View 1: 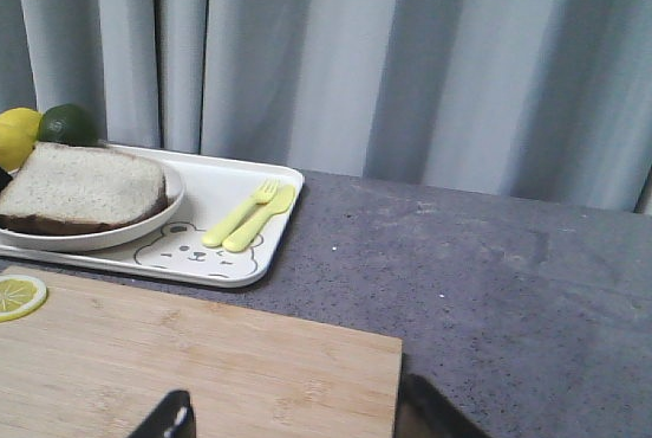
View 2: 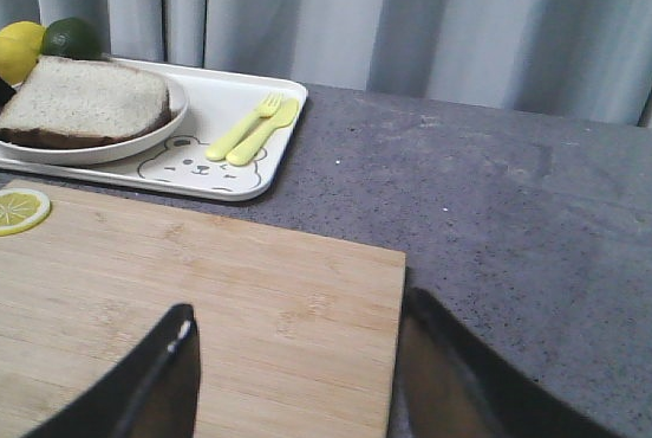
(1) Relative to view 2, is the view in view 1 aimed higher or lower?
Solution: Higher.
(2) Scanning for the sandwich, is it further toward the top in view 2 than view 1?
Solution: Yes.
